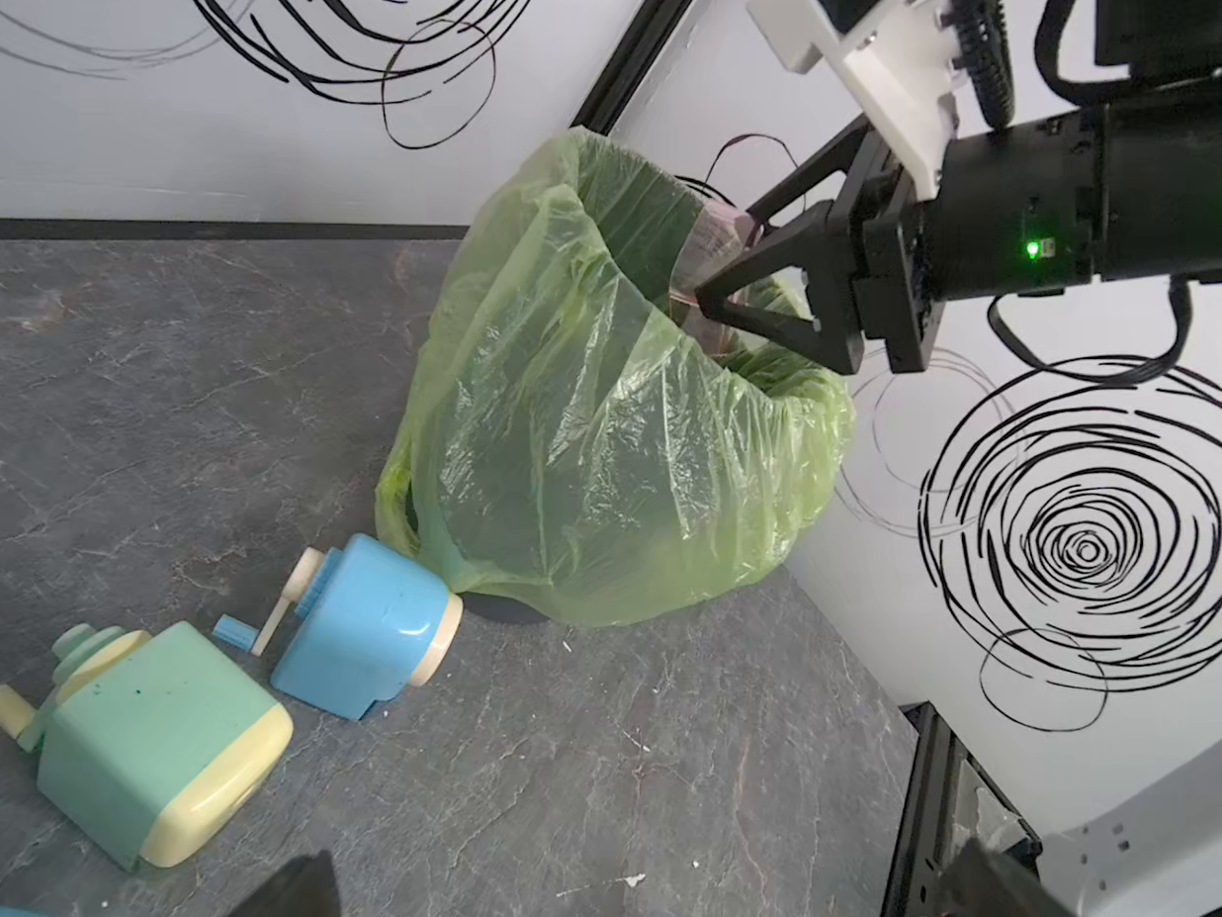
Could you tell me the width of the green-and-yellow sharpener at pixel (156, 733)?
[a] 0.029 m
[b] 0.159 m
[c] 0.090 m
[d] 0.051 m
c
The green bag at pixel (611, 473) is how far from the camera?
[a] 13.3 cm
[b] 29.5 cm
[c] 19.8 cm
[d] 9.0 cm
b
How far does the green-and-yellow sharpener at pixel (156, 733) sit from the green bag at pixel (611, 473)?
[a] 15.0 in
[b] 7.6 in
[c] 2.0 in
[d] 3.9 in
b
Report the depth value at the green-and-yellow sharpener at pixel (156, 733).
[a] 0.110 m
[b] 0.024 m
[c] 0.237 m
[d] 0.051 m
c
